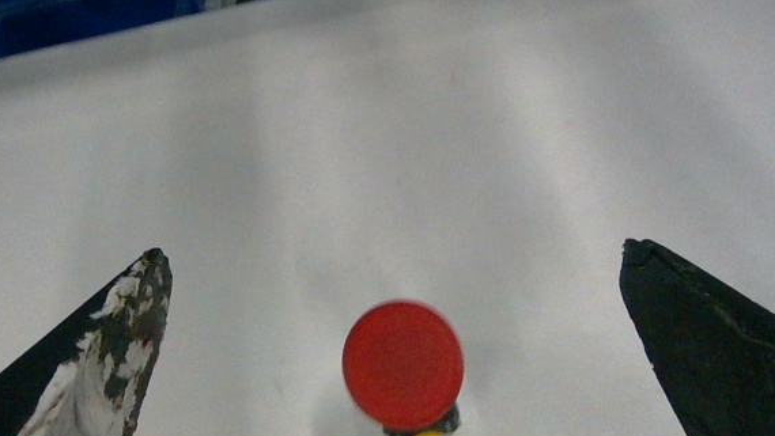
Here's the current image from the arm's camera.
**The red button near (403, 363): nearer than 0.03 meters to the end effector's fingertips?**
No

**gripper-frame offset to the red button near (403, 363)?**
0.008 meters right / 0.076 meters down / 0.037 meters forward

